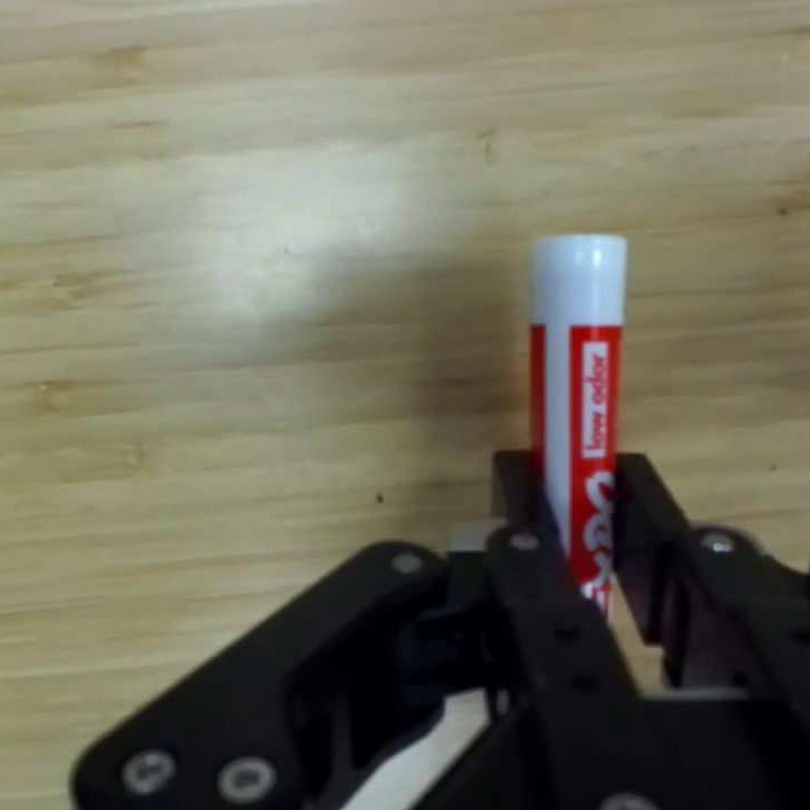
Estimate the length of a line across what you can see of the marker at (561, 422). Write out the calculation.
Actual size ≈ 1.6 cm
Endpoints: (531, 422), (615, 424)
Apparent size = √((615 − 531)² + (424 − 422)²) = 84 px
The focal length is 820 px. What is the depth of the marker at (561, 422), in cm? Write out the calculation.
Depth = focal length × actual size / apparent size = 820 × 1.6 / 84 = 15.6 cm
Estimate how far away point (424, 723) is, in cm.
12.1
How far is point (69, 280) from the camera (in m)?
0.18
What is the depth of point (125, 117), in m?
0.17
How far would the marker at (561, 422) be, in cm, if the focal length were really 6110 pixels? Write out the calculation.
Depth = focal length × actual size / apparent size = 6110 × 1.6 / 84 = 116.4 cm
